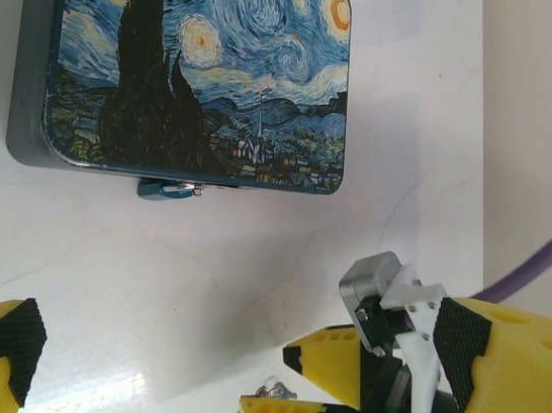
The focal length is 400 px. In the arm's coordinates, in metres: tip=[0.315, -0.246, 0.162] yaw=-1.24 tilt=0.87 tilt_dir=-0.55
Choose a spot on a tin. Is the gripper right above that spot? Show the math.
Tin: at (198, 61)
Spot straight below the gripper: (45, 254)
Offset right in the picture ≈ 0.040 m
Offset up in the picture ≈ 0.088 m
Picture right, in the arm's axes = (cos(yaw), sin(yaw)) = (cos(-1.24), sin(-1.24)) = (0.325, -0.946)
Picture up, in the arm's axes = (-sin(yaw), cos(yaw)) = (0.946, 0.325)
Move = offset right × picture right + offset up × picture up = 0.040 × (0.325, -0.946) + 0.088 × (0.946, 0.325) = (0.096, -0.009) m
Goal = tip + move = (0.315, -0.246) + (0.096, -0.009) = (0.411, -0.255) m
Length of the move = √(0.096² + (-0.009)²) = 0.096 m
Lined up (within 0.02 m)? 0.096 ≥ 0.02, so no
